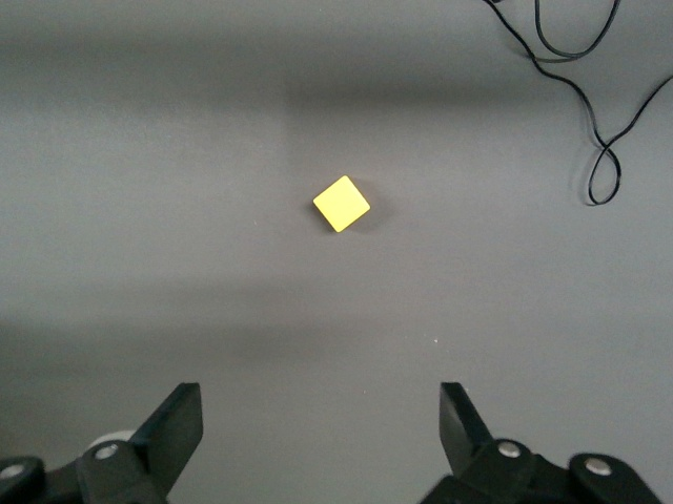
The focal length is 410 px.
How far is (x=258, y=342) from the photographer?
0.577m

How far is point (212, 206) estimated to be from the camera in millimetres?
546

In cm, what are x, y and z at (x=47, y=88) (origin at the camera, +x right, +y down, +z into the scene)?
(-38.1, -21.6, 52.6)

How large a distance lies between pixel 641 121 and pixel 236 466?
0.736m

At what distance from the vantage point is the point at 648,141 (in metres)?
0.512

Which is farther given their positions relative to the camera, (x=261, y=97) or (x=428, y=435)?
(x=428, y=435)

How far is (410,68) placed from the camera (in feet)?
1.666

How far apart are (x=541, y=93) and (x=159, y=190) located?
0.510 metres

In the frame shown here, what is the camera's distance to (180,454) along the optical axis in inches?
5.22

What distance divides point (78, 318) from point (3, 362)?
139 mm

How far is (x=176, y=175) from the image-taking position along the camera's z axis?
0.540 meters

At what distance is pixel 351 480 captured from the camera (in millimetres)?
610

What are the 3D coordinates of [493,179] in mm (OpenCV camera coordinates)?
(201, -97, 527)

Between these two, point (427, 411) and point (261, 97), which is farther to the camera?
point (427, 411)

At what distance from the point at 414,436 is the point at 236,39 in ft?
1.954

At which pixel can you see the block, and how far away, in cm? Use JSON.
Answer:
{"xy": [342, 203], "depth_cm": 49.0}

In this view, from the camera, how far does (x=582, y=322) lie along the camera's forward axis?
1.824 feet

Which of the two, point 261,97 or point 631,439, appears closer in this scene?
point 261,97
